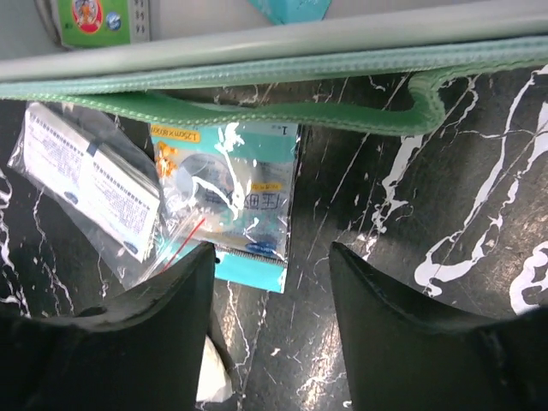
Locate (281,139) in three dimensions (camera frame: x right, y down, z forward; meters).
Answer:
(0.002, -0.031, 0.148)

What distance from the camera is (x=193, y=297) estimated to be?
110 mm

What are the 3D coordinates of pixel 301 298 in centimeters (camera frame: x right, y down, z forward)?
(1.4, 5.0, 18.7)

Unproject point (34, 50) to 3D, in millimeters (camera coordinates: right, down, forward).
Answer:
(-107, -70, 146)

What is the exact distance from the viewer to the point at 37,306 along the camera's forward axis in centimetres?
27.4

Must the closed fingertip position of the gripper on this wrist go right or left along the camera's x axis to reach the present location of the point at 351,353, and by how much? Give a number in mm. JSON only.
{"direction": "right", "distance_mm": 26}

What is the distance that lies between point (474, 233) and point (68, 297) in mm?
277

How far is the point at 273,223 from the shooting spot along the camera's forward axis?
16.7 cm

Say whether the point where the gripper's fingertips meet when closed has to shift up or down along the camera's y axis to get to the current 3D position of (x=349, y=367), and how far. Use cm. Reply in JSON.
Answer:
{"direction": "down", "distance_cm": 3.5}

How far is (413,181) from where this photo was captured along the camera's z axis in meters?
0.14

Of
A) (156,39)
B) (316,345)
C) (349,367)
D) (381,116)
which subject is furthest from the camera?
(316,345)

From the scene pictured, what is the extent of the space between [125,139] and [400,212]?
0.481 feet

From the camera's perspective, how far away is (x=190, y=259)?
0.12 metres

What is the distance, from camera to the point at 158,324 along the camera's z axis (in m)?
0.08

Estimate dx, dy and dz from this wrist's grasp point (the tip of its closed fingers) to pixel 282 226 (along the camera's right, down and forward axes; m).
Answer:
(0.004, -0.011, 0.018)

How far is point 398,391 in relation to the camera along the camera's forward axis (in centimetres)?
7.1

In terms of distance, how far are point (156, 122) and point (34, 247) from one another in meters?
0.21

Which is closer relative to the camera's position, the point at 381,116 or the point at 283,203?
the point at 381,116

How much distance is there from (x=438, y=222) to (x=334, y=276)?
0.05m

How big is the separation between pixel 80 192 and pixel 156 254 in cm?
5.8

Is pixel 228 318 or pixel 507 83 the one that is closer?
pixel 507 83

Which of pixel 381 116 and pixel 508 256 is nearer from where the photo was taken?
pixel 381 116

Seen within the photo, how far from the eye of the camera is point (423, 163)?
0.461 ft

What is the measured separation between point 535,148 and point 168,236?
177mm

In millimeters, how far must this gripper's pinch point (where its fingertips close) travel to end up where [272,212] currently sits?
23

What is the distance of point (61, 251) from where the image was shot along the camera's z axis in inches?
9.33

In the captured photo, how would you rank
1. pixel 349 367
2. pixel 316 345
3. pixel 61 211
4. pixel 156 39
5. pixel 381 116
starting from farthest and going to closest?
pixel 61 211, pixel 316 345, pixel 156 39, pixel 349 367, pixel 381 116
